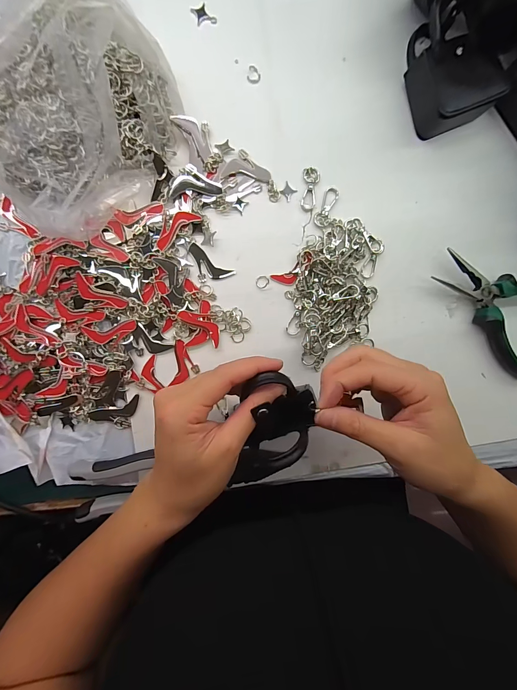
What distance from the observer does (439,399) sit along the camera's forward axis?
0.202 meters

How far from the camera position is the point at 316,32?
29.2cm

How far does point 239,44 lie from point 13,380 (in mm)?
367

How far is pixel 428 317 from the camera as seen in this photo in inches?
12.78

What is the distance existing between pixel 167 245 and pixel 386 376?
0.215 meters

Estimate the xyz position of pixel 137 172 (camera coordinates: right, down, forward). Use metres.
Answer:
(-0.105, -0.149, 0.267)

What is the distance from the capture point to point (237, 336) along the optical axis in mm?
300

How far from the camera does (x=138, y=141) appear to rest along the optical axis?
0.254m

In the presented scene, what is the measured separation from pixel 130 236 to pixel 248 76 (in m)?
0.185

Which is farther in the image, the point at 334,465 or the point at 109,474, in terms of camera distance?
the point at 334,465

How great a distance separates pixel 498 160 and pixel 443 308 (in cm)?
16.4

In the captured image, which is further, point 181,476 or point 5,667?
point 5,667

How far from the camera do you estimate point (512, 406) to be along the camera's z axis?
0.341 m

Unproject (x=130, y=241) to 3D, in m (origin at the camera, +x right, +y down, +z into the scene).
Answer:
(-0.114, -0.093, 0.277)

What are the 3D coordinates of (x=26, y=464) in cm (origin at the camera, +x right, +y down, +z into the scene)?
(-20.0, 10.3, 26.7)

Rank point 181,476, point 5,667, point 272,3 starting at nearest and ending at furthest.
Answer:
point 181,476 < point 5,667 < point 272,3

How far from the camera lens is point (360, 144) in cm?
30.5

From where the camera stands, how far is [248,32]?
0.935ft

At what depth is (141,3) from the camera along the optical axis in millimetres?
268

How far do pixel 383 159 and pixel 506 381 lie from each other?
0.880ft

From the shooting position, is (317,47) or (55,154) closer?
(55,154)

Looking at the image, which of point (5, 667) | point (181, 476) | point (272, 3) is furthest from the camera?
point (272, 3)

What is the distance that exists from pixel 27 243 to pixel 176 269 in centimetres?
13.2
